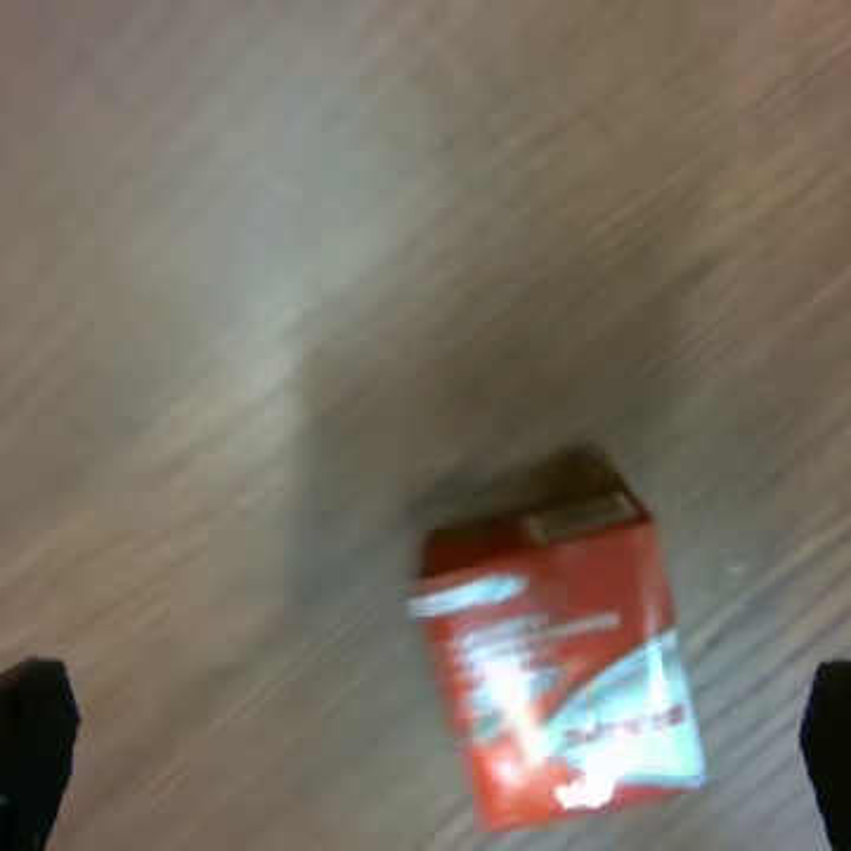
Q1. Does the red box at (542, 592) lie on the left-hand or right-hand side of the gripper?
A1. right

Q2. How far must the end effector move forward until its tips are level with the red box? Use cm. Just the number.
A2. 10

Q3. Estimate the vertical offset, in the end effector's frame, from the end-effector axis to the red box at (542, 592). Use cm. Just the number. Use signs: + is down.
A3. 6

